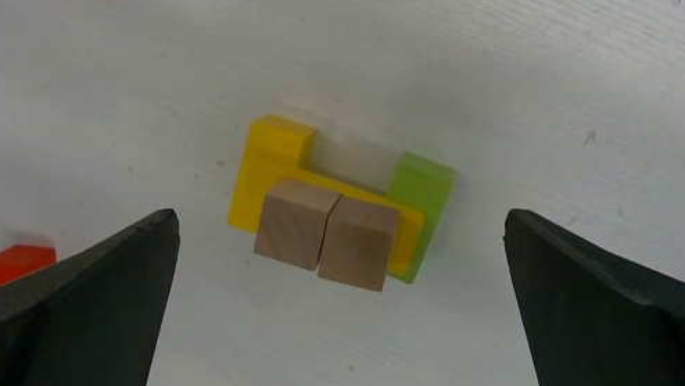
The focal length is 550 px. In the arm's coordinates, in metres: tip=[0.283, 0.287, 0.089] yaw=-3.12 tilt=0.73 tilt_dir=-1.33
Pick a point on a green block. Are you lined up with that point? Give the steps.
Green block: pixel (423, 183)
Spot straight below the gripper: (390, 148)
Error right in the image: about 0.017 m
Error up in the image: about -0.010 m
Image right, in the arm's axes = (cos(yaw), sin(yaw)) = (cos(-3.12), sin(-3.12)) = (-1.000, -0.022)
Image up, in the arm's axes = (-sin(yaw), cos(yaw)) = (0.022, -1.000)
Move = error right * image right + error up * image up = 0.017 * (-1.000, -0.022) + (-0.010) * (0.022, -1.000) = (-0.017, 0.010) m
New position = tip + move = (0.283, 0.287) + (-0.017, 0.010) = (0.266, 0.297) m
Length of the move = sqrt((-0.017)^2 + 0.010^2) = 0.01972 m
Lined up (within 0.02 m)? 0.01972 < 0.02, so yes
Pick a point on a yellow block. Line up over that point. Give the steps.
Yellow block: pixel (278, 146)
Spot straight below the gripper: (390, 148)
Error right in the image: about -0.044 m
Error up in the image: about 0.004 m
Image right, in the arm's axes = (cos(yaw), sin(yaw)) = (cos(-3.12), sin(-3.12)) = (-1.000, -0.022)
Image up, in the arm's axes = (-sin(yaw), cos(yaw)) = (0.022, -1.000)
Move = error right * image right + error up * image up = -0.044 * (-1.000, -0.022) + 0.004 * (0.022, -1.000) = (0.044, -0.003) m
New position = tip + move = (0.283, 0.287) + (0.044, -0.003) = (0.327, 0.284) m
Length of the move = sqrt(0.044^2 + (-0.003)^2) = 0.044 m
Lined up before the move (within 0.02 m)? 0.044 >= 0.02, so no
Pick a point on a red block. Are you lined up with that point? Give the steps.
Red block: pixel (15, 261)
Spot straight below the gripper: (390, 148)
Error right in the image: about -0.185 m
Error up in the image: about -0.061 m
Image right, in the arm's axes = (cos(yaw), sin(yaw)) = (cos(-3.12), sin(-3.12)) = (-1.000, -0.022)
Image up, in the arm's axes = (-sin(yaw), cos(yaw)) = (0.022, -1.000)
Move = error right * image right + error up * image up = -0.185 * (-1.000, -0.022) + (-0.061) * (0.022, -1.000) = (0.184, 0.065) m
New position = tip + move = (0.283, 0.287) + (0.184, 0.065) = (0.467, 0.352) m
Length of the move = sqrt(0.184^2 + 0.065^2) = 0.195 m
Lined up (within 0.02 m)? 0.195 >= 0.02, so no
